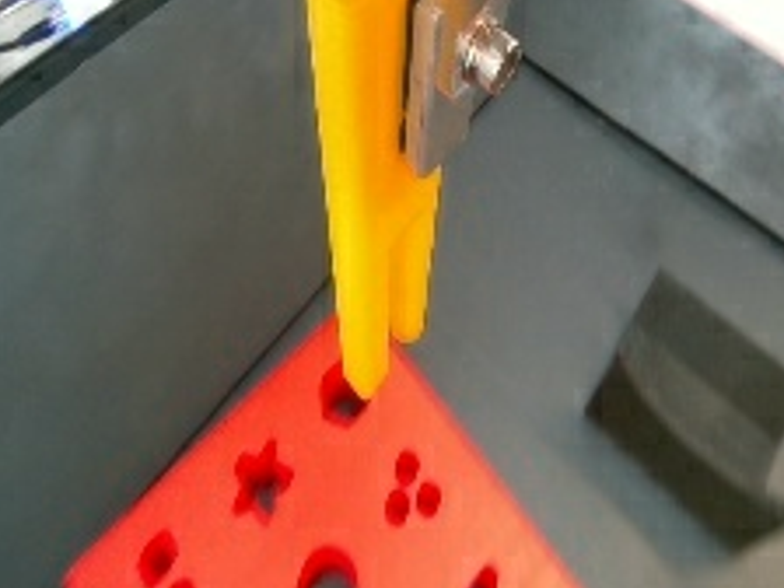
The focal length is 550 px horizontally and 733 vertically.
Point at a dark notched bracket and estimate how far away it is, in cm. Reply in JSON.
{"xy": [698, 404], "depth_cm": 41.8}
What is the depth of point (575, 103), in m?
0.576
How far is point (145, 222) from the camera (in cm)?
38.8
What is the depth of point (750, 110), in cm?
49.6
